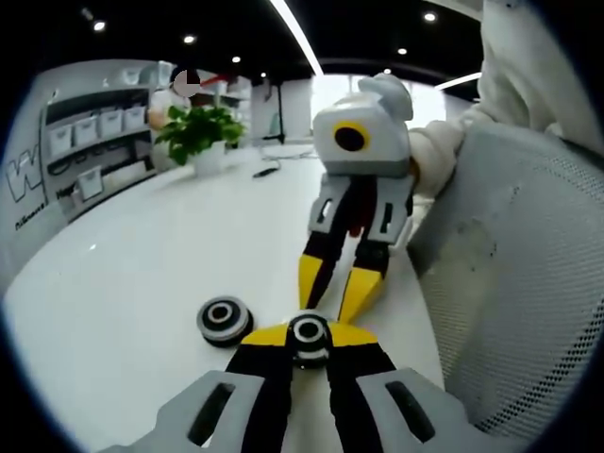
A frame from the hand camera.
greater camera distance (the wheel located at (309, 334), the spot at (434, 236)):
the spot at (434, 236)
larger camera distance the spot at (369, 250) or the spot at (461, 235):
the spot at (461, 235)
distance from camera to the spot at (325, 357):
106 mm
